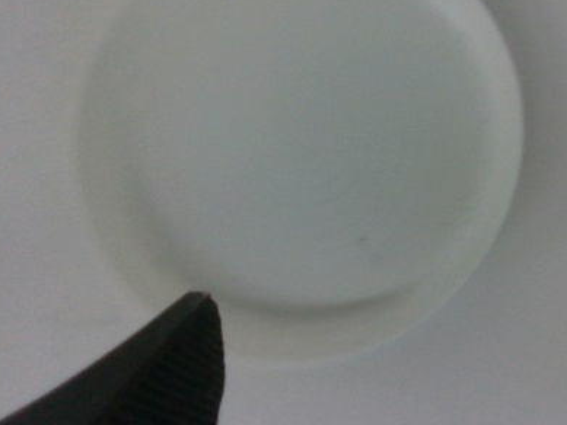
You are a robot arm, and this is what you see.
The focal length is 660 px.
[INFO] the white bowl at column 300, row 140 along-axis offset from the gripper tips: 17.3 cm.
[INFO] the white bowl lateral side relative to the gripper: Left.
